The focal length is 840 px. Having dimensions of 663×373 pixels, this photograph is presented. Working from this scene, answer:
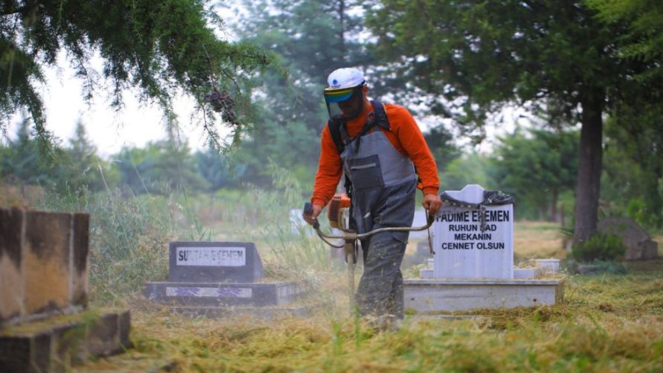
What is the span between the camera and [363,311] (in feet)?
20.1

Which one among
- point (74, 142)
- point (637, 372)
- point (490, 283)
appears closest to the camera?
point (637, 372)

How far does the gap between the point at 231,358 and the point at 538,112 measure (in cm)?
1306

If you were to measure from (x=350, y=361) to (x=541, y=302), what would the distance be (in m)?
3.72

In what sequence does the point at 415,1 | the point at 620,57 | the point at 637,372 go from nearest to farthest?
the point at 637,372 < the point at 620,57 < the point at 415,1

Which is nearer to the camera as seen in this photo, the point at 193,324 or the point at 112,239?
the point at 193,324

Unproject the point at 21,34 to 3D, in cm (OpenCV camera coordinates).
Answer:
(-280, -138, 758)

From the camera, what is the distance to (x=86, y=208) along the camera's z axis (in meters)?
8.83

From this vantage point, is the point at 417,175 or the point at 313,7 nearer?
the point at 417,175

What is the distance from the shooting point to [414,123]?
6238 mm

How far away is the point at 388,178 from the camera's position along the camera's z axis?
6351mm

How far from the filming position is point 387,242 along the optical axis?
621 cm

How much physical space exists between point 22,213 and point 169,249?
13.5 ft

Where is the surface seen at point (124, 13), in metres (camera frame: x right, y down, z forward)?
(-1.81, -1.51, 7.32)

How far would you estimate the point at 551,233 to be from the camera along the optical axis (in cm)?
3283

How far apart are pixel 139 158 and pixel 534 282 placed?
50.7 meters

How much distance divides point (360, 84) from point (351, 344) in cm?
213

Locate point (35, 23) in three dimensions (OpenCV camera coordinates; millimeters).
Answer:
(-2618, -1438, 7402)

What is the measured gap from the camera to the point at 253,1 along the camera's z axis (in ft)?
59.2

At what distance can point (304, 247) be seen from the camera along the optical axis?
34.3 ft

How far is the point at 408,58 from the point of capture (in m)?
17.2

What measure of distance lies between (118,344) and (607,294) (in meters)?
6.63

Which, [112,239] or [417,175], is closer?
[417,175]
